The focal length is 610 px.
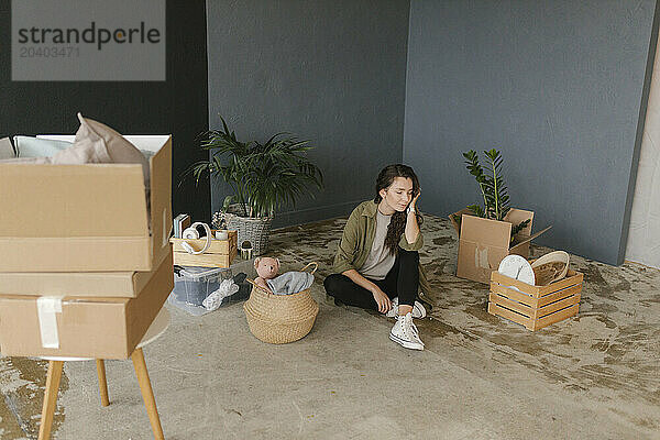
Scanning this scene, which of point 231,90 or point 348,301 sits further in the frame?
point 231,90

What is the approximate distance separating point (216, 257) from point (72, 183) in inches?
68.0

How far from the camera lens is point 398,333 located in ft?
8.85

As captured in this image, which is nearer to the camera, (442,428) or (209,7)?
(442,428)

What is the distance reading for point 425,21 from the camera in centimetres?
501

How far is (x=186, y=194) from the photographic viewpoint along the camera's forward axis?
4129 mm

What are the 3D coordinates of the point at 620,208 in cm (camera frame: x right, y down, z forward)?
(187, -7, 391)

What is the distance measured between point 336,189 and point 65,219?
3581 mm

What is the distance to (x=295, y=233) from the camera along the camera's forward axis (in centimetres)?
448

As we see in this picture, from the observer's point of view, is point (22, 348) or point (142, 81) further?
point (142, 81)

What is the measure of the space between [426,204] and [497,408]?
3.10 meters

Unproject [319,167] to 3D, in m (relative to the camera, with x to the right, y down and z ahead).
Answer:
(-0.08, -0.41, 4.79)

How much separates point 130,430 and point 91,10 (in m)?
2.55

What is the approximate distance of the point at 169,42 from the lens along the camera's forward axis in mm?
3844

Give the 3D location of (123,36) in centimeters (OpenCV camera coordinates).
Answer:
(-124, -110, 365)

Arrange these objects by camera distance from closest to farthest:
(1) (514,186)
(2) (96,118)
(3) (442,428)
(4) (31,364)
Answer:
(3) (442,428) → (4) (31,364) → (2) (96,118) → (1) (514,186)

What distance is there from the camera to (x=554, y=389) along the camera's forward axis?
92.7 inches

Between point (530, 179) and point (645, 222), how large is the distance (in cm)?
81

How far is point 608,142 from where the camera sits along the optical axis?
3916 mm

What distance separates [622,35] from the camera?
3.77m

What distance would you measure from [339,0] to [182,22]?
1.33 meters

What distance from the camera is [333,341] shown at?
2736 millimetres

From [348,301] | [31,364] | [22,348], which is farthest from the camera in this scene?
[348,301]
